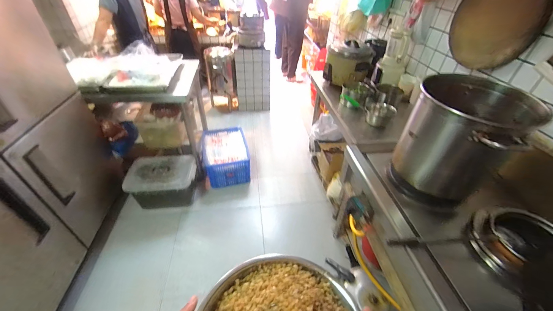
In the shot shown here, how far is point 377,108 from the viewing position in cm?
129.4

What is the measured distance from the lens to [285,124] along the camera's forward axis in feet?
9.15

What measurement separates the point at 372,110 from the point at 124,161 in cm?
179.1

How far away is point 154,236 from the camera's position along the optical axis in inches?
66.93

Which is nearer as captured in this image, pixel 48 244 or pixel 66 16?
pixel 48 244

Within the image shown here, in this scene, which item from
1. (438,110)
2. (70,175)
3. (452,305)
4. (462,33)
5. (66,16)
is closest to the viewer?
(452,305)

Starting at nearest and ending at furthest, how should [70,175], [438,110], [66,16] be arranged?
[438,110] → [70,175] → [66,16]

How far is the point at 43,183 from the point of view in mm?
1116

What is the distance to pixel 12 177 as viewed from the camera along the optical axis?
0.97 m

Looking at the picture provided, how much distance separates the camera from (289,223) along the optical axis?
174.4 cm

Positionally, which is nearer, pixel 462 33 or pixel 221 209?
pixel 462 33

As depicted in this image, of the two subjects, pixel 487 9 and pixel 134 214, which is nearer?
pixel 487 9

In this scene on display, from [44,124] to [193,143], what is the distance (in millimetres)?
855

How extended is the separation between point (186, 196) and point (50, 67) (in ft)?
3.36

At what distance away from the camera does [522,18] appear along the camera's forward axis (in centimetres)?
86.7

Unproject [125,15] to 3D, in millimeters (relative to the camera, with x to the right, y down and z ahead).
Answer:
(-1252, -1158, 1951)

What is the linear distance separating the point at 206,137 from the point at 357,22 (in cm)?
167.4

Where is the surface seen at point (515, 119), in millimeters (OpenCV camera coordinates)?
(772, -117, 760)

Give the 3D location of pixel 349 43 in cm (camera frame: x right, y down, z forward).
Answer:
(49.0, -75.0, 158.2)

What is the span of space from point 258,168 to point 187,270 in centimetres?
95.8

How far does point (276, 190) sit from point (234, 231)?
1.592ft

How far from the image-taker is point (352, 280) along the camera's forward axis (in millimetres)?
1176

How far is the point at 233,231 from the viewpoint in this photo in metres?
1.65
